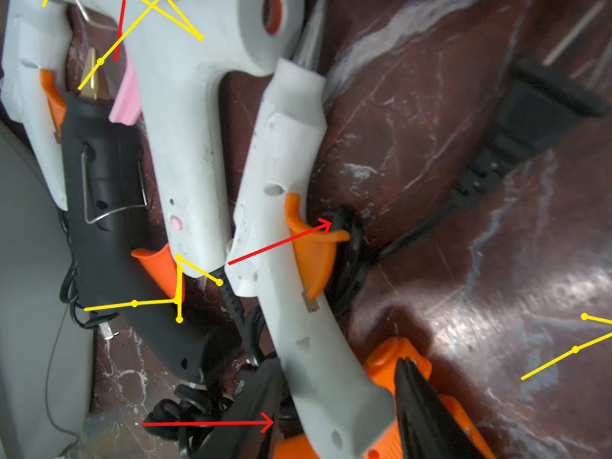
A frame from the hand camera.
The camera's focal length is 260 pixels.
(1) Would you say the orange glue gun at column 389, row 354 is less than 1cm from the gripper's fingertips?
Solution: No
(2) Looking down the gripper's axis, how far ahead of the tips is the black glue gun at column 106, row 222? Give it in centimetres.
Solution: Roughly 8.5cm
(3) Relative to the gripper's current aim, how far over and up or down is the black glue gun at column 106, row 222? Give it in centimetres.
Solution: Left 14.8cm, up 1.6cm
